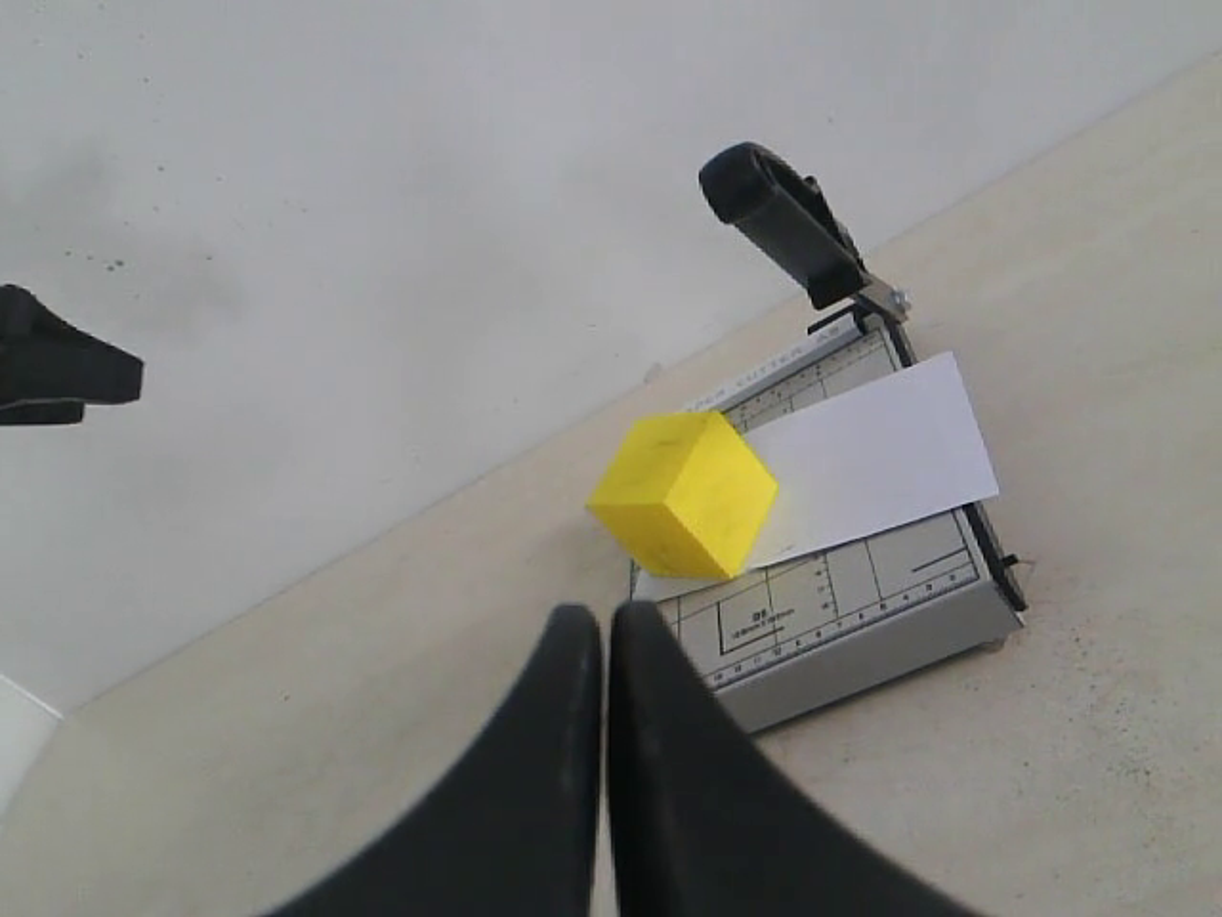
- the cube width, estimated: 8.3 cm
